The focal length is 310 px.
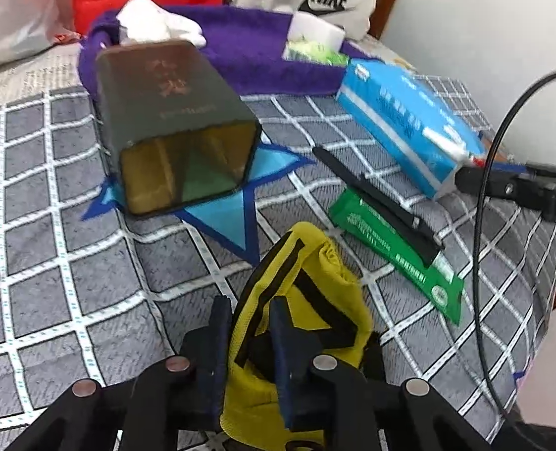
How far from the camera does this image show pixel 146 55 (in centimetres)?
17.1

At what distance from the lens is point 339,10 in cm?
45.0

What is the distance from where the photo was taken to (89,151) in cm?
18.1

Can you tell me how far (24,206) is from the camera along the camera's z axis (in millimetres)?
145

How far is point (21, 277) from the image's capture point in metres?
0.123

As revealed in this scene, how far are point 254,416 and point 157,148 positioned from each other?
4.93 inches

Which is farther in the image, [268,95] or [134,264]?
[268,95]

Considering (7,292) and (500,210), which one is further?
(500,210)

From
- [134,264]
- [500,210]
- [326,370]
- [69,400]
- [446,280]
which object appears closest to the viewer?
[69,400]

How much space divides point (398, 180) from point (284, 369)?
234 millimetres

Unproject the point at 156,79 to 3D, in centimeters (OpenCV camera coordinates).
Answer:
(-7.1, -8.8, 15.6)

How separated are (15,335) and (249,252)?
144 millimetres

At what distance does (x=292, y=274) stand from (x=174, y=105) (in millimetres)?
106

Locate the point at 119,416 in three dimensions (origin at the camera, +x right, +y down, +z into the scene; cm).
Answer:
(-3.9, 4.9, 5.8)

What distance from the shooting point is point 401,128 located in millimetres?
262

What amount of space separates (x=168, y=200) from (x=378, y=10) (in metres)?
0.840

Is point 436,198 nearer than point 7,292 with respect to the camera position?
No

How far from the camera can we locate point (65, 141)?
17.9 cm

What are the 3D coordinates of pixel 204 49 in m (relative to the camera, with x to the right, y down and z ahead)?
(-0.083, -0.213, 0.313)

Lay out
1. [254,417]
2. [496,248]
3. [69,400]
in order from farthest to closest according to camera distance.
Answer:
1. [496,248]
2. [254,417]
3. [69,400]

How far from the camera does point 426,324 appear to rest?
0.607ft

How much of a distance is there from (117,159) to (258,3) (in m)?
0.417

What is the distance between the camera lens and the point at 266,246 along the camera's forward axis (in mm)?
183
